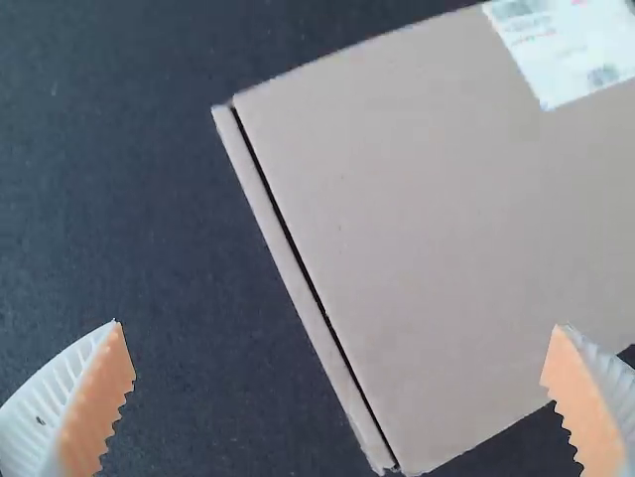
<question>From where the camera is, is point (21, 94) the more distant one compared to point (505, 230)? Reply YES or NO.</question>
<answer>YES</answer>
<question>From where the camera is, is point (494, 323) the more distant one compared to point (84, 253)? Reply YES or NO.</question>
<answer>NO</answer>
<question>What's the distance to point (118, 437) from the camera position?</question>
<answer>~23.3 centimeters</answer>
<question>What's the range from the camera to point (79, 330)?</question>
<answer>~23.9 centimeters</answer>
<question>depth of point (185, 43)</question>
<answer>~26.0 centimeters</answer>
